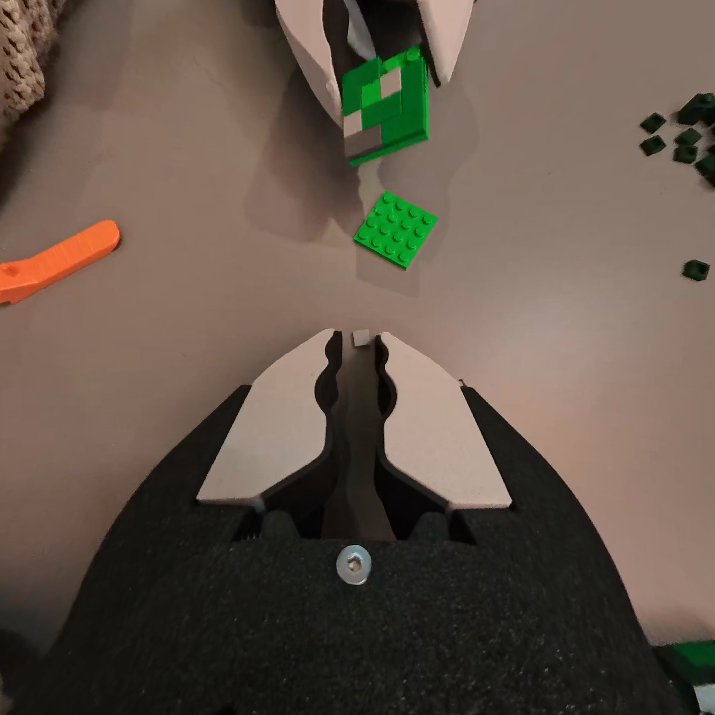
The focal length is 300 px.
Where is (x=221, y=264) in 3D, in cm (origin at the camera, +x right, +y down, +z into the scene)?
(-7.2, -4.9, 16.0)

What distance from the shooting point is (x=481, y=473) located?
0.069m

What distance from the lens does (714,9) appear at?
0.171m

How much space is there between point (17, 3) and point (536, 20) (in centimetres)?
27.5

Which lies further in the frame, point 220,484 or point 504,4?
point 504,4

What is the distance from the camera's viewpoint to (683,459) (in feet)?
0.434

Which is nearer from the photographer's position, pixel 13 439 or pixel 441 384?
pixel 441 384

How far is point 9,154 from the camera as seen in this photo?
0.178 m

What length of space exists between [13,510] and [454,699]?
207 millimetres

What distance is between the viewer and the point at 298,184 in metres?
0.166

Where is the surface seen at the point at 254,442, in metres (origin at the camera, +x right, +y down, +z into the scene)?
(-0.026, 0.021, 0.075)

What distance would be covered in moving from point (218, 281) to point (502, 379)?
152mm

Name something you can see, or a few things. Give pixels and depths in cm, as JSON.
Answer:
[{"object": "small grey tile", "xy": [360, 338], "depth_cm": 14.7}, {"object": "orange brick separator", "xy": [58, 255], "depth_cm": 15.9}]

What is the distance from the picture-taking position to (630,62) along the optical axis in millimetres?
168

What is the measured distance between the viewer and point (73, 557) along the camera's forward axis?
0.138 meters

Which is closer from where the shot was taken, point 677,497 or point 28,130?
point 677,497

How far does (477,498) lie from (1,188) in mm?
287

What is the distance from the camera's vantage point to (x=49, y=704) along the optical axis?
1.53 inches
